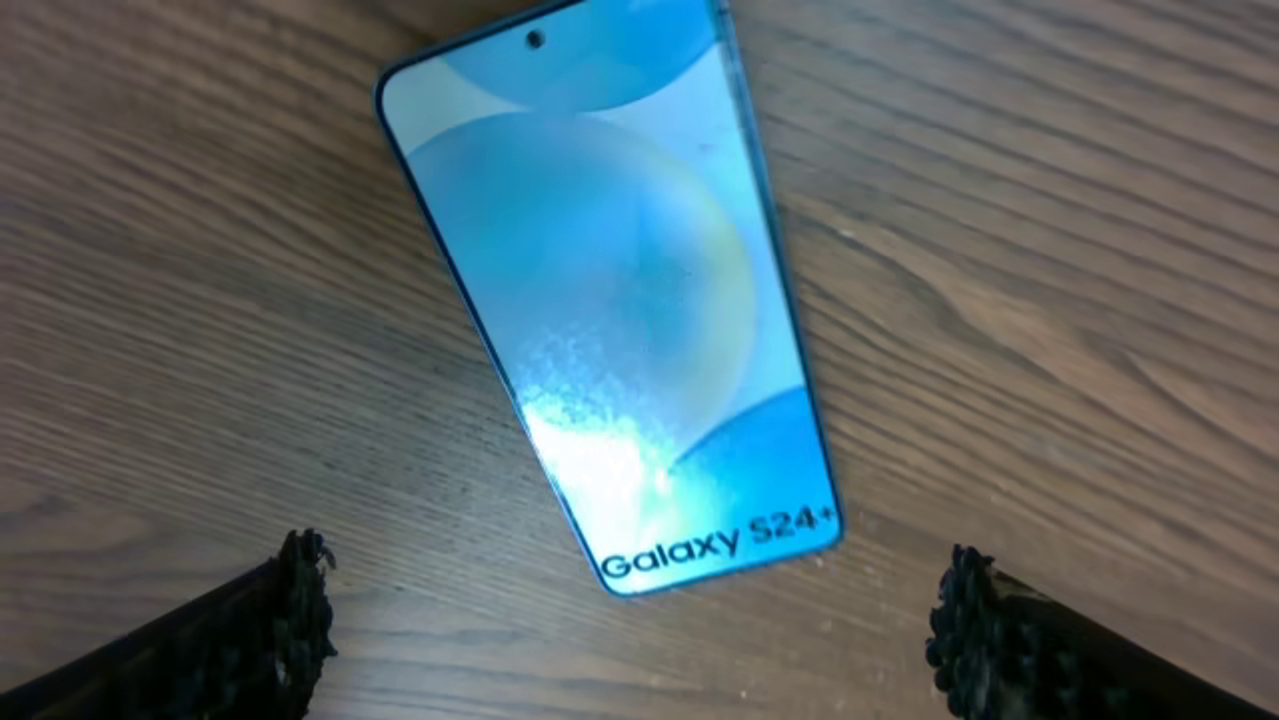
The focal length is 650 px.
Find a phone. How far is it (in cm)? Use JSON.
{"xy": [570, 123], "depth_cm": 13.8}
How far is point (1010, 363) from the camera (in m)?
0.176
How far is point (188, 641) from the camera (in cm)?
6.7
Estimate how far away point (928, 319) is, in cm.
16.9
